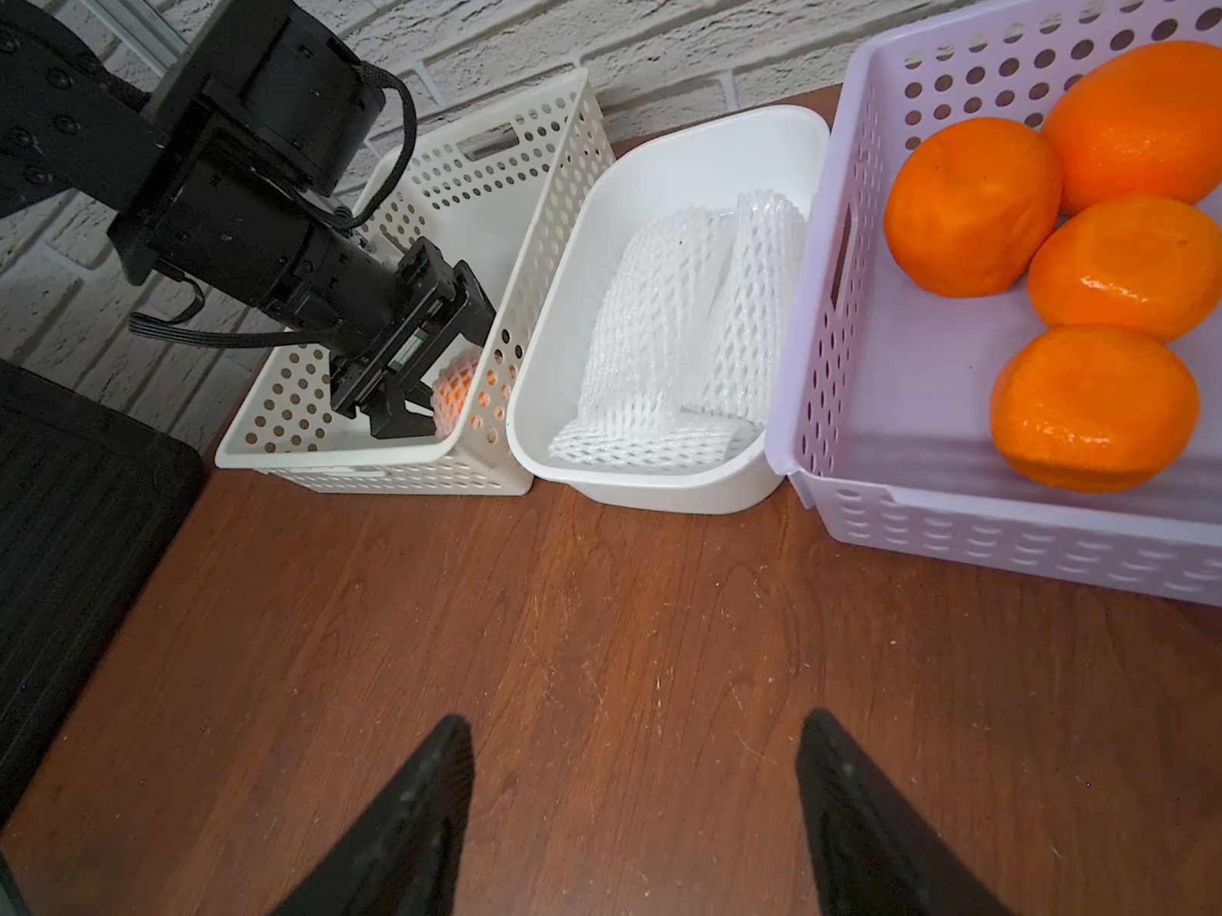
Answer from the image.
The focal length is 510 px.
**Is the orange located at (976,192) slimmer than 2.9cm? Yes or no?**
No

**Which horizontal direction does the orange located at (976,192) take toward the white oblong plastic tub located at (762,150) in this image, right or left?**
Left

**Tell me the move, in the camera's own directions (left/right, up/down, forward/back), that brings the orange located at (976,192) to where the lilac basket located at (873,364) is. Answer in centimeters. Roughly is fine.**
Left by 2cm, down by 6cm, forward by 5cm

